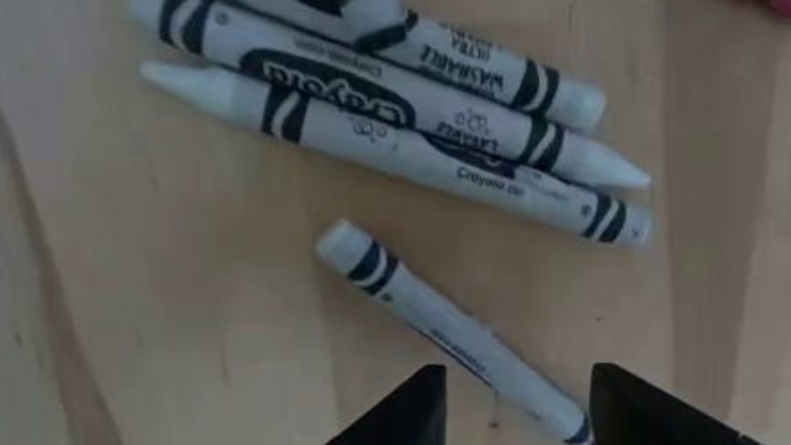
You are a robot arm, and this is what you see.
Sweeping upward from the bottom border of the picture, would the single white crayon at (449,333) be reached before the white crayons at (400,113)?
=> yes
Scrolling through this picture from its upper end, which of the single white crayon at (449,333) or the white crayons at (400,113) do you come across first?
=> the white crayons
